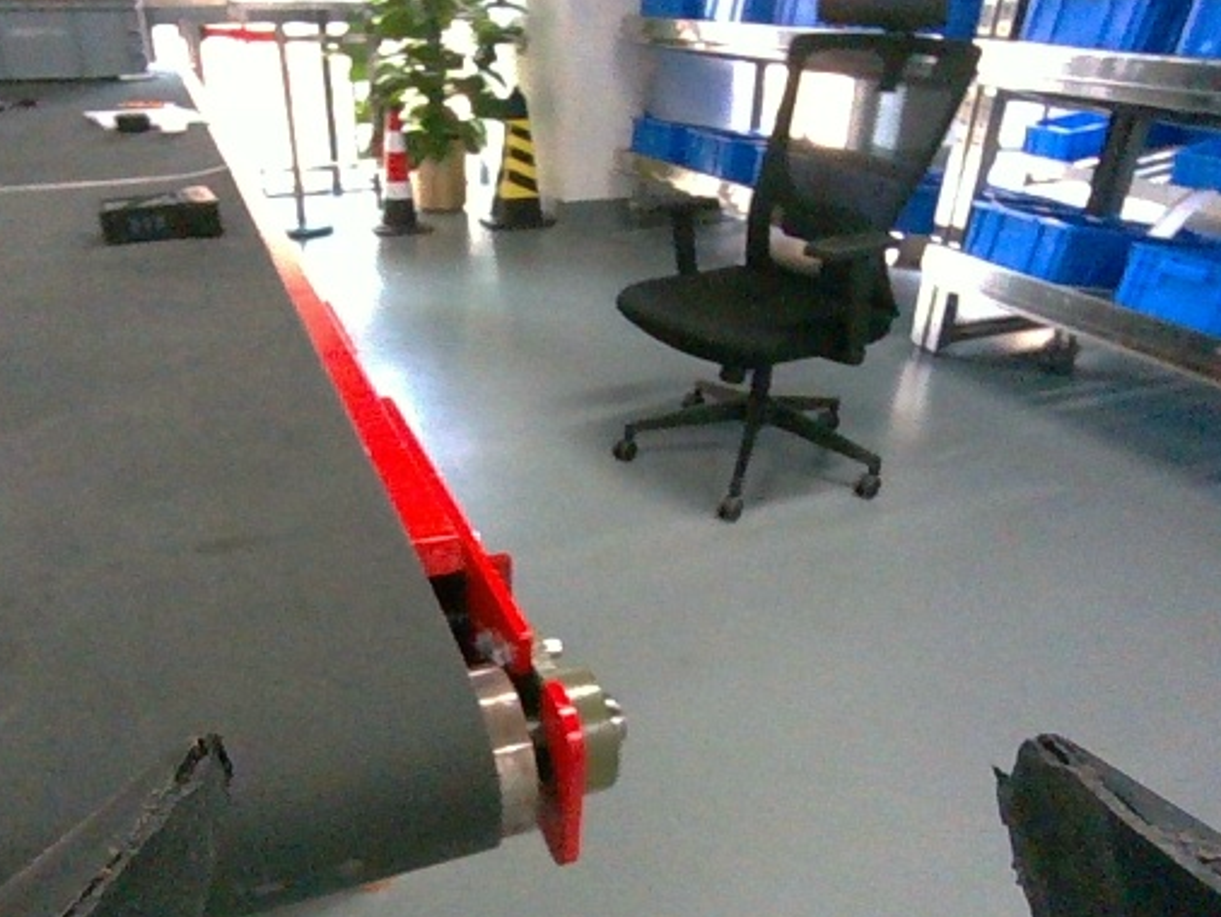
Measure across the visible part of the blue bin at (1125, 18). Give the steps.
True size ≈ 36.6 cm
Opposite edges: (1028, 8), (1182, 24)
Apparent size = √((1182 − 1028)² + (24 − 8)²) = 155 px
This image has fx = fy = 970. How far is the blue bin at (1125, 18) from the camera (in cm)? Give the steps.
Distance = focal length × true size / apparent size = 970 × 36.6 / 155 = 229.0 cm
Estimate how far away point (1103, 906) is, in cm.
8.5
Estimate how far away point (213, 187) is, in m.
1.438
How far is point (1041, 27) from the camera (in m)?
2.485
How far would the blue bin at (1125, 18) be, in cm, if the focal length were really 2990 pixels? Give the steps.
Distance = focal length × true size / apparent size = 2990 × 36.6 / 155 = 706.0 cm
